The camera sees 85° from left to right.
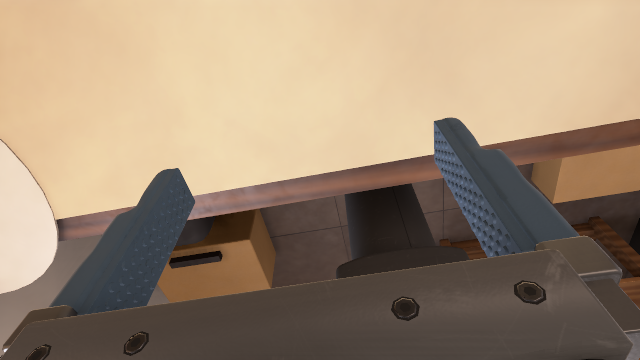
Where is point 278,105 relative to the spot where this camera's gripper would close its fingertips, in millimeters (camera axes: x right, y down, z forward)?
(-44, -84, 270)

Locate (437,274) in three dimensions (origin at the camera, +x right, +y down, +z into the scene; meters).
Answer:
(0.022, 0.018, 0.065)

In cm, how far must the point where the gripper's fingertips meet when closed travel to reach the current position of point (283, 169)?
32.4

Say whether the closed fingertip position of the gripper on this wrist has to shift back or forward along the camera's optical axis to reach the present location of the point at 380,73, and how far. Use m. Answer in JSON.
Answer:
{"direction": "forward", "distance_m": 0.249}

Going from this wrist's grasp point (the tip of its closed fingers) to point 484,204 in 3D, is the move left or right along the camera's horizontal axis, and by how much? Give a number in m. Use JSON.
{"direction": "right", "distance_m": 0.054}

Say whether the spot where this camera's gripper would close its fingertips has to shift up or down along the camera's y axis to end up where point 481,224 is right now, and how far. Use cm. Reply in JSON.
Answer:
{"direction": "down", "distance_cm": 2.1}

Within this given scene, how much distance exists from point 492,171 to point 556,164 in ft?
4.47

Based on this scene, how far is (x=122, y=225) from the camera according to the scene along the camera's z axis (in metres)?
0.12

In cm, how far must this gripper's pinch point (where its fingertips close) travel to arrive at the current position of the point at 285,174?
32.8

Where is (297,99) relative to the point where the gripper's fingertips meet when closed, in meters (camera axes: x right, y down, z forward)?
(-0.021, -0.090, 0.266)

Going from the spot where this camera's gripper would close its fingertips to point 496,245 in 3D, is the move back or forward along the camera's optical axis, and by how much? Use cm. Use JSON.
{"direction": "back", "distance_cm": 5.9}

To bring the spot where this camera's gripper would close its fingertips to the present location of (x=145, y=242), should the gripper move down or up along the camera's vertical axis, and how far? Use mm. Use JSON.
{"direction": "down", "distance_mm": 29}

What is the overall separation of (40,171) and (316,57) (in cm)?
40.5

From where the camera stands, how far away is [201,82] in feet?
1.34

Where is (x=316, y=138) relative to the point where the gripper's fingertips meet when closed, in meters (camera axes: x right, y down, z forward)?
(0.002, -0.046, 0.295)

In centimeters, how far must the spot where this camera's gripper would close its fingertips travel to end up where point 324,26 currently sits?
27.2

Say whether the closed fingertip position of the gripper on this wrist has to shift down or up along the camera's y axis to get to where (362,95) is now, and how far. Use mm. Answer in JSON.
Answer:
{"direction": "up", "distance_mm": 94}

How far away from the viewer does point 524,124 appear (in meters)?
0.44

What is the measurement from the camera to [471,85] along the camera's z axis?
16.23 inches
